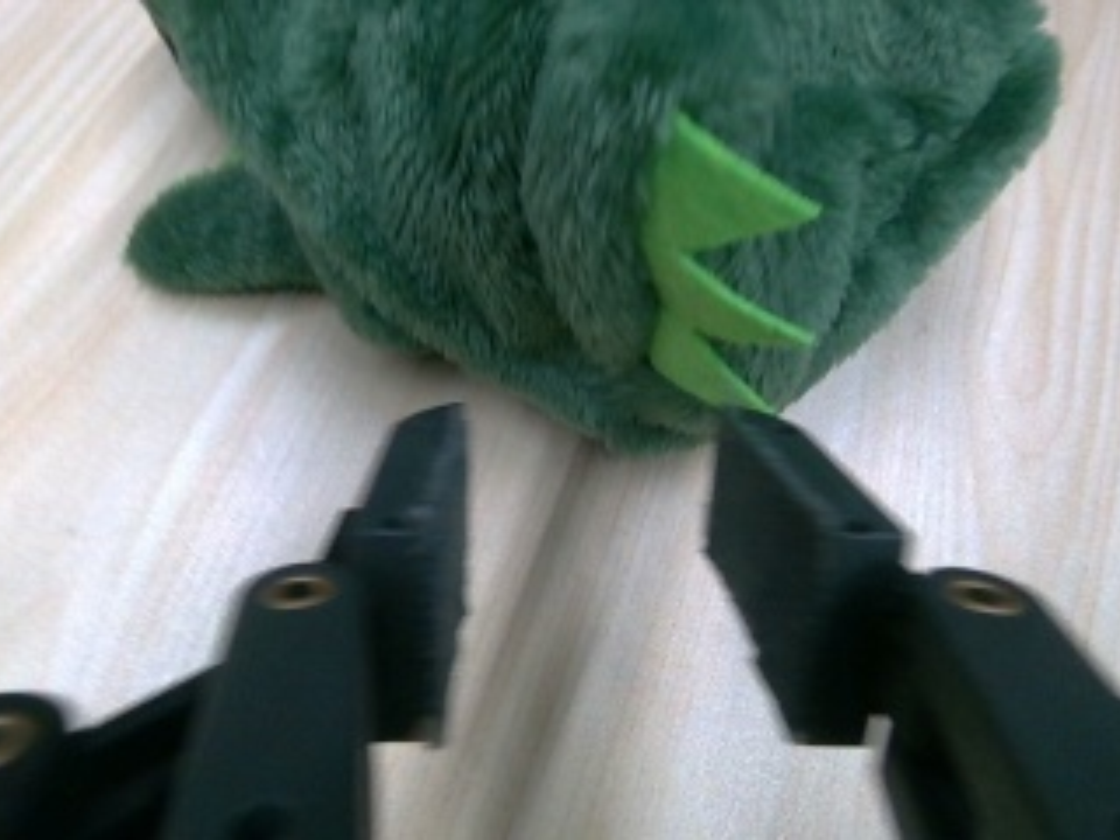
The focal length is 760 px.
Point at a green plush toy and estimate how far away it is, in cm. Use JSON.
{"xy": [621, 201], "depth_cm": 10.3}
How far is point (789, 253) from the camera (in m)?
0.113
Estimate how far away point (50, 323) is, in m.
0.154
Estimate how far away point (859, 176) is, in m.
0.119
